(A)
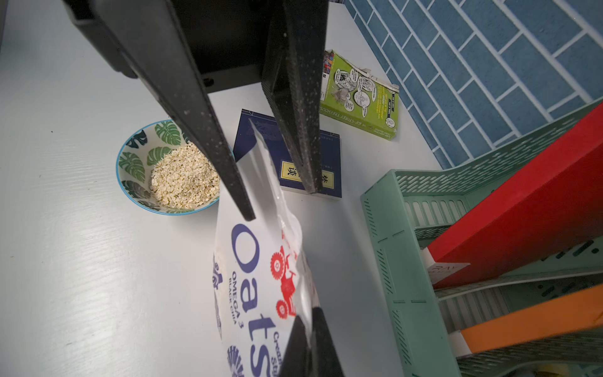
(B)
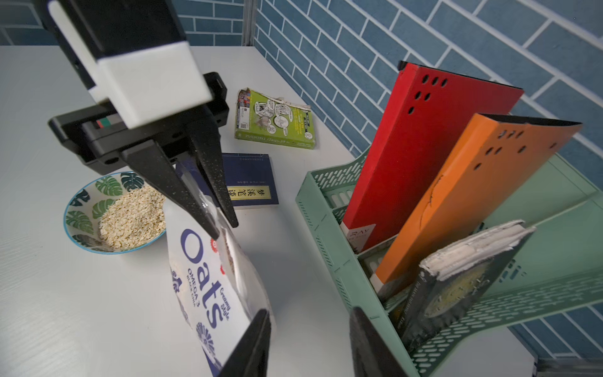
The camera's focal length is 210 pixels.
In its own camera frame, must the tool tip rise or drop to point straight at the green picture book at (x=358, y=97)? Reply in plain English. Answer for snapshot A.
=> Should be up.
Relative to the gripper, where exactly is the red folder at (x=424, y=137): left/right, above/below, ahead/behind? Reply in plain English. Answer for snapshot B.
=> Roughly 15.2 cm to the right, 2.9 cm up and 21.5 cm forward.
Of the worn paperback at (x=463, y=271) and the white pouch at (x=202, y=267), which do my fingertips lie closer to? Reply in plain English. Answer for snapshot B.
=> The white pouch is nearest.
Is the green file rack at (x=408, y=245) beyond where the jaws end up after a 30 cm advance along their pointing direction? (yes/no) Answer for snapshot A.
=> No.
